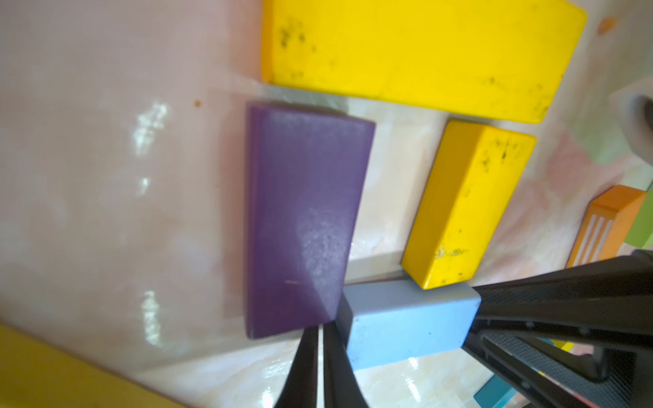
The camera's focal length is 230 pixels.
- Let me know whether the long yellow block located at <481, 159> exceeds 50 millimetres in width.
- No.
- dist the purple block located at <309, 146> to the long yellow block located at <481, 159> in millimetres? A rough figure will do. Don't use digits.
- Fifty-eight millimetres.
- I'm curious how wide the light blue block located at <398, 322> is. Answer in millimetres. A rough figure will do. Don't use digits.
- Thirty-three millimetres.
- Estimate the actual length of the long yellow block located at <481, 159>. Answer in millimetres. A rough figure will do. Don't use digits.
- Fifty-eight millimetres.
